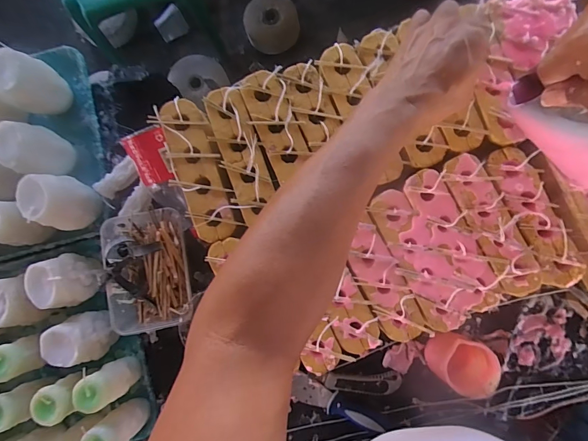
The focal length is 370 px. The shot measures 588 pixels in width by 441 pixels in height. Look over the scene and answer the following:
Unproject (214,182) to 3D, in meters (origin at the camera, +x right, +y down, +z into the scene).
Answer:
(-0.088, -0.042, 0.412)

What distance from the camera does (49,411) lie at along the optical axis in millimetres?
556

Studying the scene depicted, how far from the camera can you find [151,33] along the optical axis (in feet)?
4.75

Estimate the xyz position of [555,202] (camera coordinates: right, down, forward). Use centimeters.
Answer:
(28.8, -1.9, 39.2)

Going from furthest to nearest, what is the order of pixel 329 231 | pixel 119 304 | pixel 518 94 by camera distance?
1. pixel 119 304
2. pixel 518 94
3. pixel 329 231

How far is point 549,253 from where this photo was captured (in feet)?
1.26

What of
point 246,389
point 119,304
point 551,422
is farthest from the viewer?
point 551,422

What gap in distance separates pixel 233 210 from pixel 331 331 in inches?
6.71

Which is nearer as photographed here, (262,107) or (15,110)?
(262,107)

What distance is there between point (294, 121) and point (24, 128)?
1.476ft

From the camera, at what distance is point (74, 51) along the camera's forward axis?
0.68m

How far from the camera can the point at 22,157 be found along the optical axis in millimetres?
571

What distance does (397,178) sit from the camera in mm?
408

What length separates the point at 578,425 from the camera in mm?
970

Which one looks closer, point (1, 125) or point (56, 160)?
point (1, 125)

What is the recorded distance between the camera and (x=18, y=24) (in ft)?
4.73

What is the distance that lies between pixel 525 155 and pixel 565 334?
360 millimetres

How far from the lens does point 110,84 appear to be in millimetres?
700

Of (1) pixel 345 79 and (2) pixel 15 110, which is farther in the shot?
(2) pixel 15 110

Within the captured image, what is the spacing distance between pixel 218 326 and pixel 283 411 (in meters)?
0.07

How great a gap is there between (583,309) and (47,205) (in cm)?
84.7

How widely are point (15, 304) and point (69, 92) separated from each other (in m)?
0.37

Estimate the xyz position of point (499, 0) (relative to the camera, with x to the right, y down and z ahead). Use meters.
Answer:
(0.231, -0.246, 0.402)
